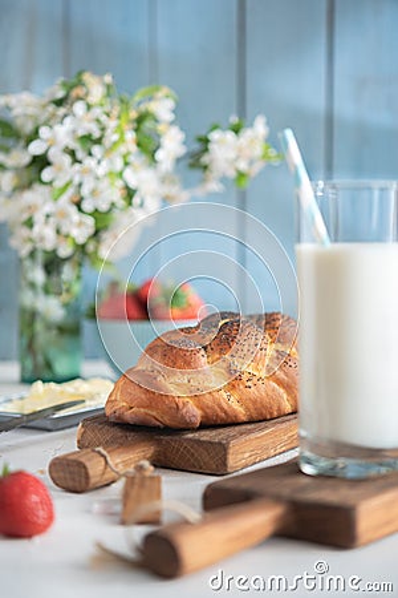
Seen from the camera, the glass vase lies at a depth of 1470 millimeters.
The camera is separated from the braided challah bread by 1036 millimeters.
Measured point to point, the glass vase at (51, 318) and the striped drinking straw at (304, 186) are 616 millimeters apart.
